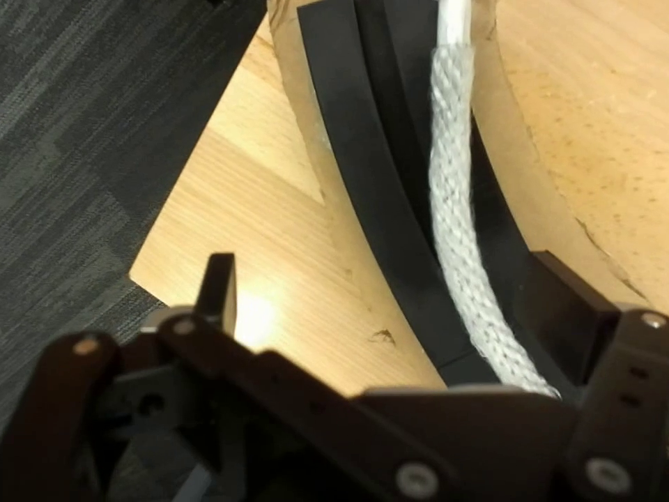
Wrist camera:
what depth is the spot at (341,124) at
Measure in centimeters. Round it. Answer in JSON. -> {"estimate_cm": 24}
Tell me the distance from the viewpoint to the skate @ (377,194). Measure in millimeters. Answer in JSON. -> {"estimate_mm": 240}
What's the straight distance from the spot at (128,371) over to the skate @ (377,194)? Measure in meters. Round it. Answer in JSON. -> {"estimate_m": 0.16}
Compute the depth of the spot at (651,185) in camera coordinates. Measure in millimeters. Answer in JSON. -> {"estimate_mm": 288}
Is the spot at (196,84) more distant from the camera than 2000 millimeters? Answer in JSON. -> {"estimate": false}
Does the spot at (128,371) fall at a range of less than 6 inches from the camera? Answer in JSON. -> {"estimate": true}
